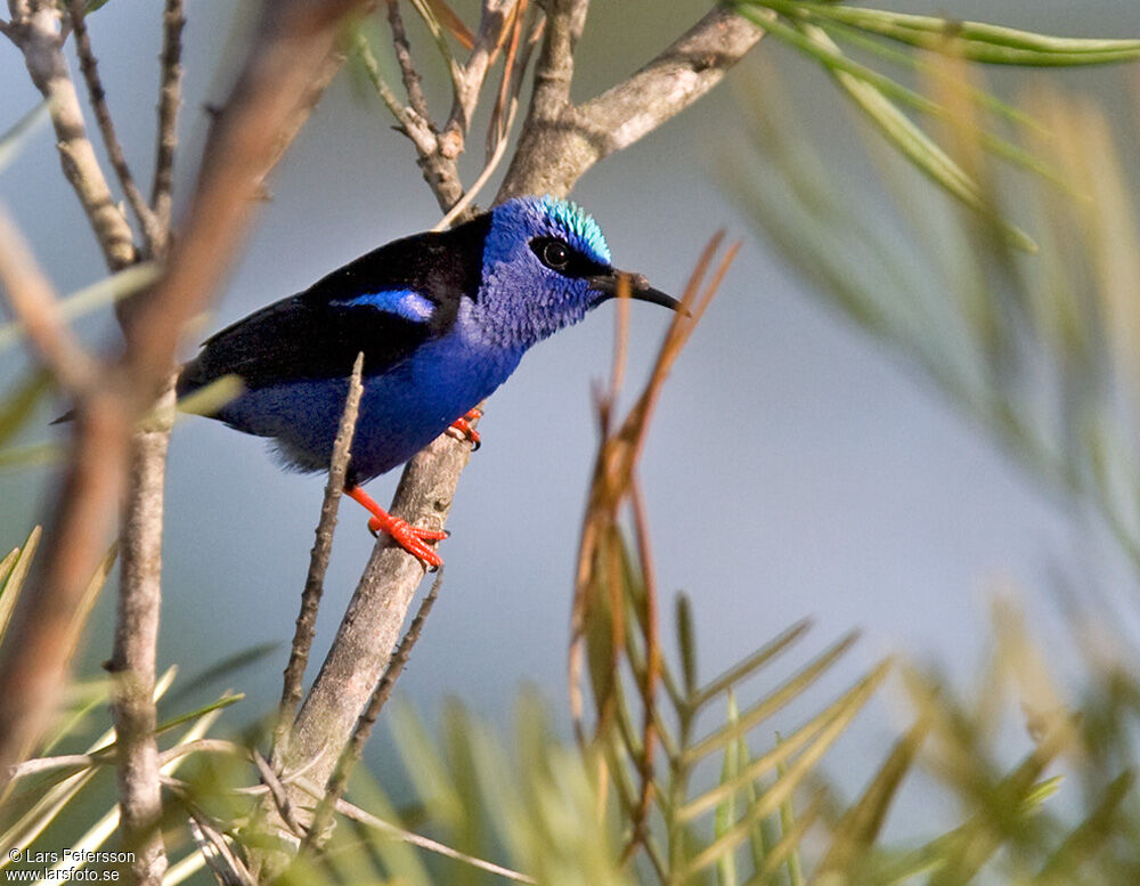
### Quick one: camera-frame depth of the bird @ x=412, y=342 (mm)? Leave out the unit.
318

